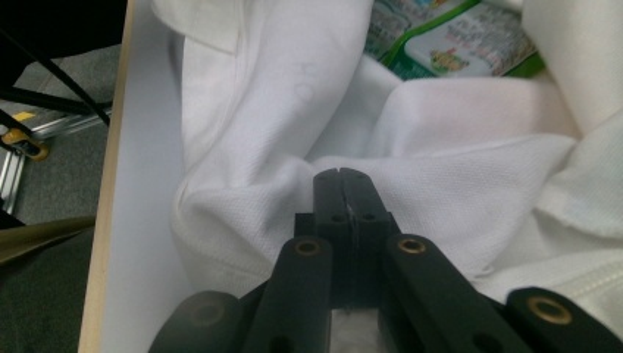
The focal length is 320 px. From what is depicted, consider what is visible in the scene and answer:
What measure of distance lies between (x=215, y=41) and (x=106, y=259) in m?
0.137

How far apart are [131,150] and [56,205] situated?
1124mm

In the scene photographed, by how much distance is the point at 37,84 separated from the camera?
1.415 m

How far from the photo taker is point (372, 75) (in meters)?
0.155

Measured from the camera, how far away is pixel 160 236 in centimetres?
17.1

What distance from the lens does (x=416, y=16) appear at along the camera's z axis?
18.6 cm

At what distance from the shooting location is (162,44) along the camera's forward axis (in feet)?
0.849

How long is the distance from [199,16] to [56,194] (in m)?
1.210

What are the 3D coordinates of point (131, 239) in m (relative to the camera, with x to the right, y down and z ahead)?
(-0.098, 0.034, 0.174)

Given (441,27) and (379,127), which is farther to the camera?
(441,27)

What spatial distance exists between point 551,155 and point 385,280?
76 mm

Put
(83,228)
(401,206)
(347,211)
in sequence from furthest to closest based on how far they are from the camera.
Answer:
(83,228), (401,206), (347,211)

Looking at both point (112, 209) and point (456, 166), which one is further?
point (112, 209)

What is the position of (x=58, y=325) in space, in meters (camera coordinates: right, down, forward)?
(-0.194, 0.115, 0.243)

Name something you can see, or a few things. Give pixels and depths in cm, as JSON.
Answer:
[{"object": "packet", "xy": [470, 40], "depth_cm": 16.7}]

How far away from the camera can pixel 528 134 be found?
0.121 metres

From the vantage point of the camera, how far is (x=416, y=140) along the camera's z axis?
0.121m

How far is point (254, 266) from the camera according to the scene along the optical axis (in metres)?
0.103
